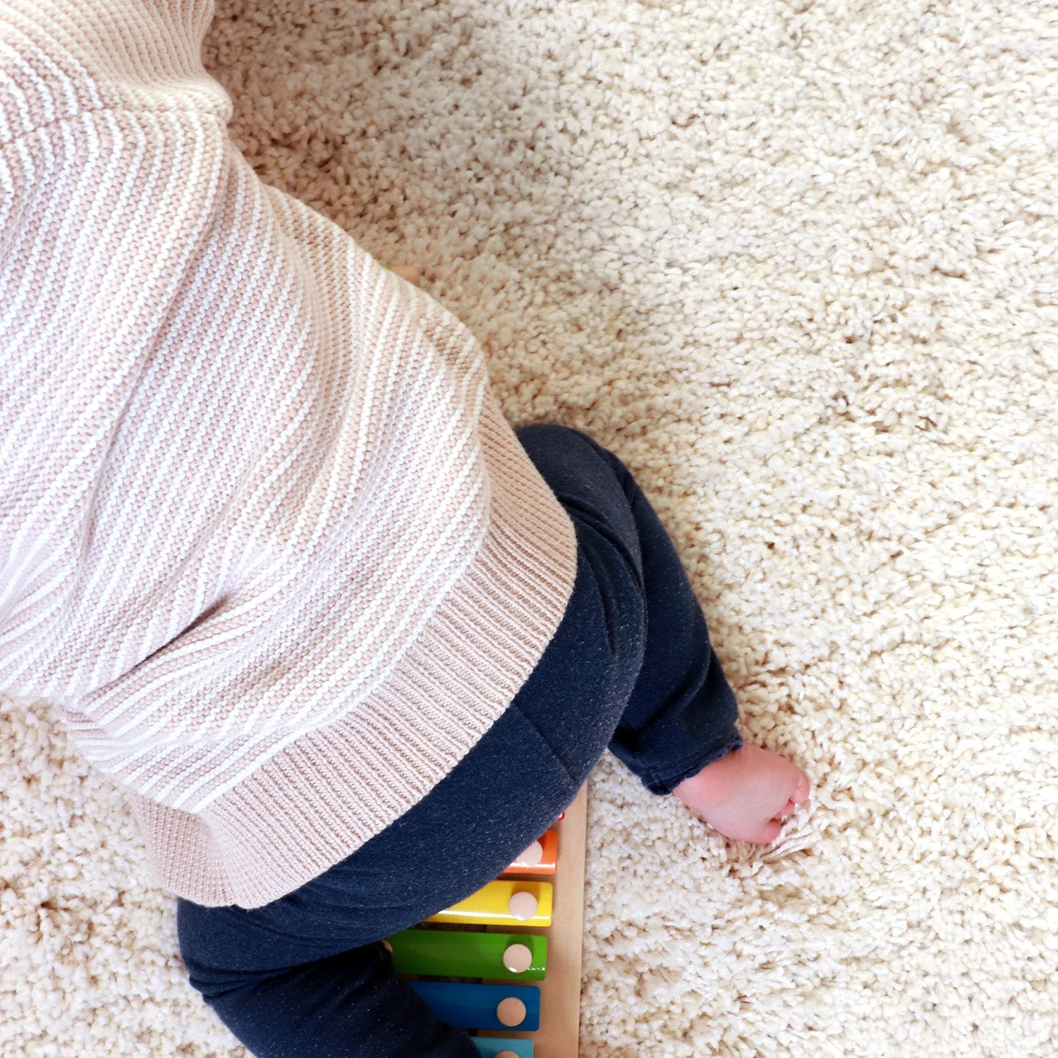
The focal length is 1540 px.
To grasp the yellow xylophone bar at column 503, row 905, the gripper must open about 0.028 meters.
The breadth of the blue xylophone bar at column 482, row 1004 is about 0.026 meters.
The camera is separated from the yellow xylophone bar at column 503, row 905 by 0.921 meters.
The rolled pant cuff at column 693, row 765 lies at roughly 0.888 meters from the camera.
